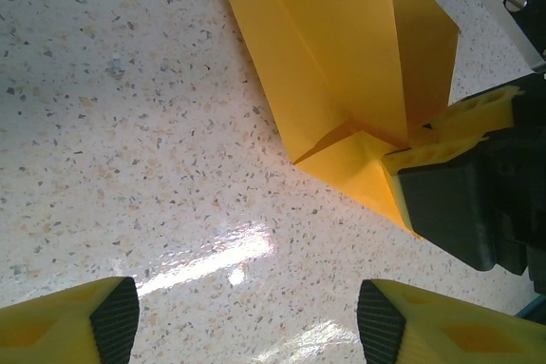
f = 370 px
Operator: Give me the side offset to the plane @ (337, 57), measured from the fingertips. Answer in inches. Answer in a sentence.
Robot: My estimate is 1.7 in right.
Operator: How far does the hand need to go straight ahead to be even with the plane @ (337, 57), in inches? Tell me briefly.
Robot: The plane @ (337, 57): 4.8 in.
Operator: From the end effector's own viewpoint, up or down to point at the plane @ (337, 57)? Answer in a sentence.
Robot: I'd say up.
